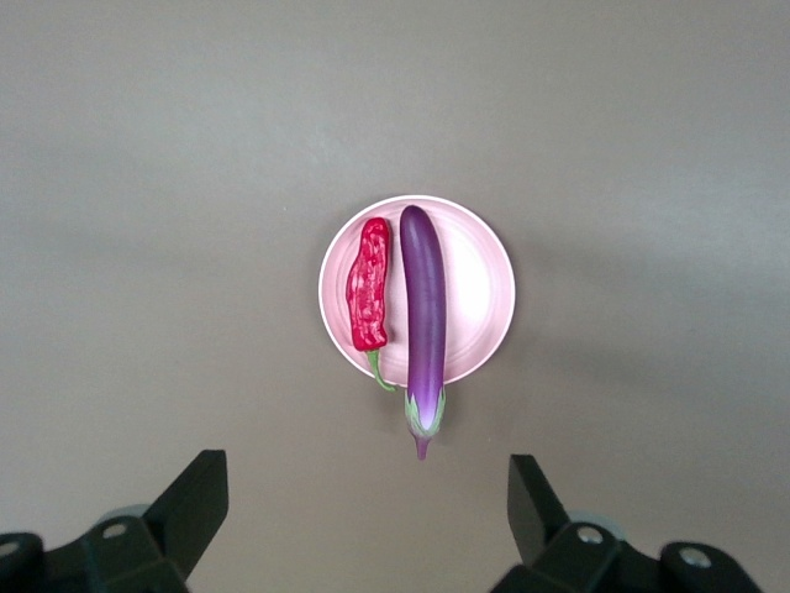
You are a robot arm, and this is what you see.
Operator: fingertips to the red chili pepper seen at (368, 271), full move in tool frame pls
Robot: Left 2.0 cm, up 6.5 cm and forward 31.6 cm
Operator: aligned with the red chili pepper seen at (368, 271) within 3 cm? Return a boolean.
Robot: False
